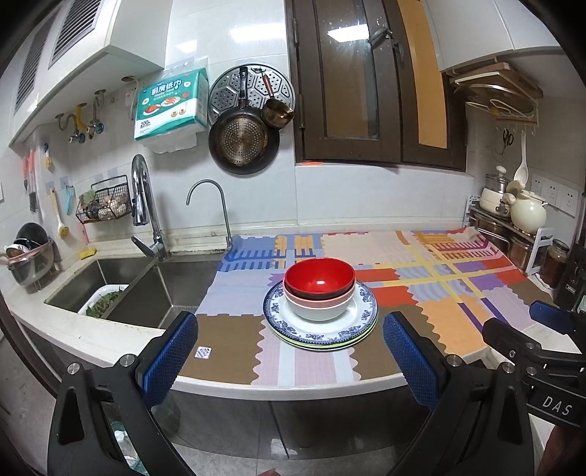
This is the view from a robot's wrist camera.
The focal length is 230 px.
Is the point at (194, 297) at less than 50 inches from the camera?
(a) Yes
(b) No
a
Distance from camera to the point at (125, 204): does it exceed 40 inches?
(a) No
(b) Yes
a
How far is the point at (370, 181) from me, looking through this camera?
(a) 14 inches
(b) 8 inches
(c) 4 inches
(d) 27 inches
d
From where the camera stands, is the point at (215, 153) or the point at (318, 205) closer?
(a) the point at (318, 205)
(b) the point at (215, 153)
b
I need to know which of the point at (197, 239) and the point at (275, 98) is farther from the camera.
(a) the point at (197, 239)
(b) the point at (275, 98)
a
